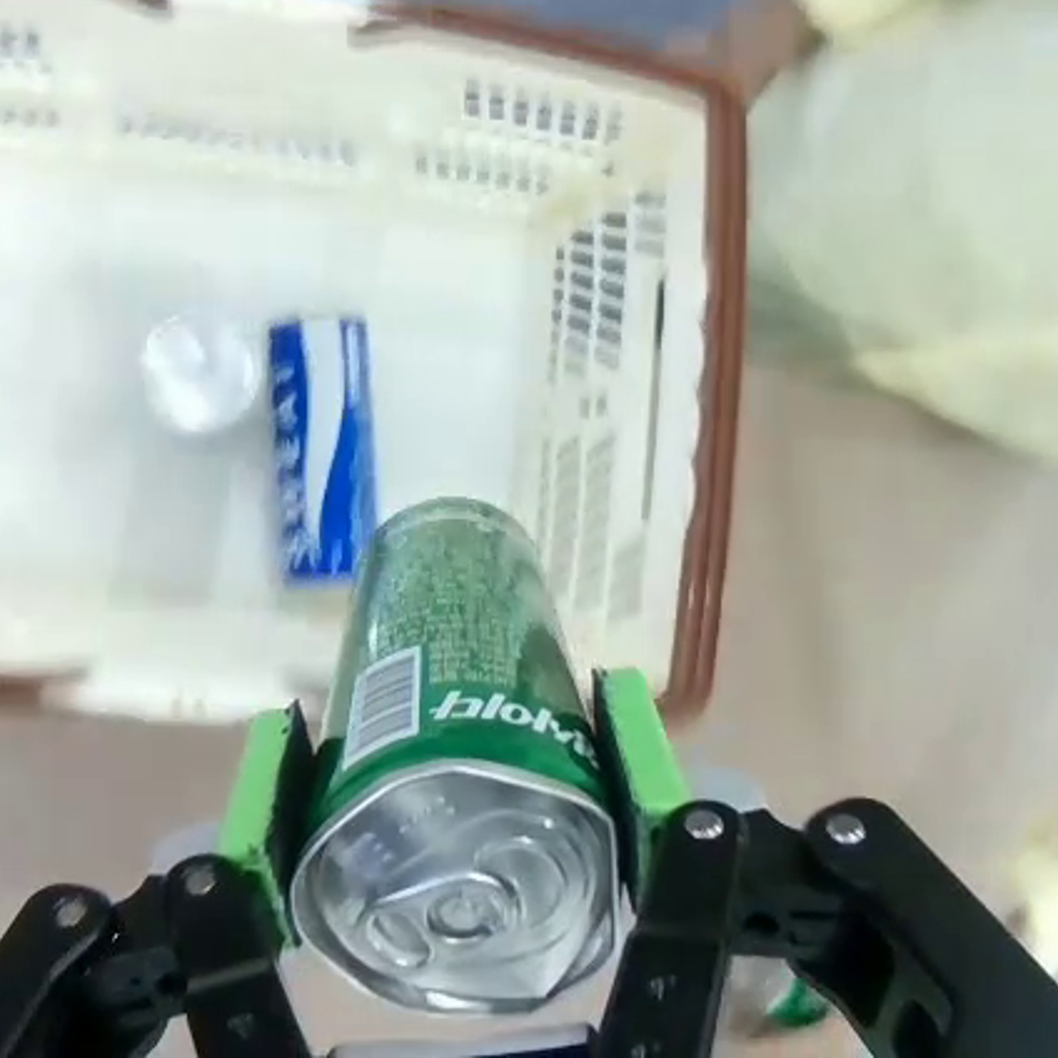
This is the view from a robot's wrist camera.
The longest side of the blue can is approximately 13 cm.
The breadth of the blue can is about 5 cm.
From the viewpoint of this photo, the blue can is 46 cm away.
